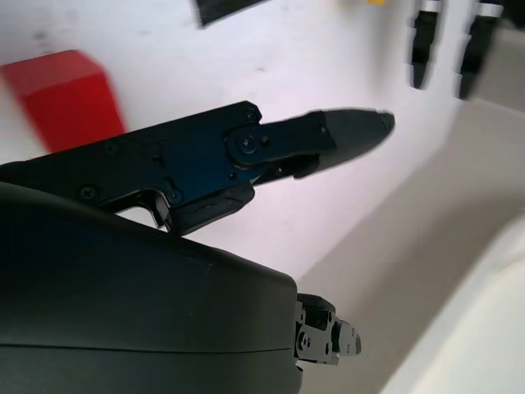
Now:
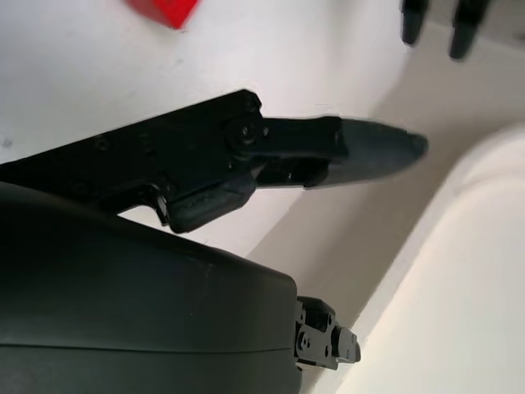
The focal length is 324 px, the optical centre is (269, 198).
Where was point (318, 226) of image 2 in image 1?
[353, 276]
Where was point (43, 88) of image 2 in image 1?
[147, 100]
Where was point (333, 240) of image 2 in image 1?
[368, 291]
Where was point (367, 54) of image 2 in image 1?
[408, 108]
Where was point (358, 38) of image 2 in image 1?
[401, 93]
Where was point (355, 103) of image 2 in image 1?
[395, 154]
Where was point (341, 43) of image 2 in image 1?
[385, 95]
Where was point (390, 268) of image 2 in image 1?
[431, 322]
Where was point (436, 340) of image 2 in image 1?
out of view
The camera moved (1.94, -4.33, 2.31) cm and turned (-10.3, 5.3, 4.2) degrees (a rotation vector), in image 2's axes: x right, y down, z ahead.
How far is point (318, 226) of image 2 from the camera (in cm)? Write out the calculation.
Same point in image 1: (353, 276)
Lens distortion: small
Corrected for the turn = (353, 276) rotated by (10.3, -5.3, -4.2) degrees = (323, 210)
Disparity in y = 210 − 226 = -16 px
Pixels from centre = 210 − 198 = 12 px
Depth = (focal length × move down − pixels from centre × move ahead) / disparity = (324 × (-4.33) − 12 × 2.31) / (-16) = (-1402.92 − 27.72) / (-16) = -1430.64 / (-16) = 89.4 cm
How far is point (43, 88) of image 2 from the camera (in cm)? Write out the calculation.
Same point in image 1: (147, 100)
Lens distortion: small
Corrected for the turn = (147, 100) rotated by (10.3, -5.3, -4.2) degrees = (90, 38)
Disparity in y = 38 − 88 = -50 px
Pixels from centre = 38 − 198 = -160 px
Depth = (focal length × move down − pixels from centre × move ahead) / disparity = (324 × (-4.33) − (-160) × 2.31) / (-50) = (-1402.92 − (-369.6)) / (-50) = -1033.32 / (-50) = 20.7 cm
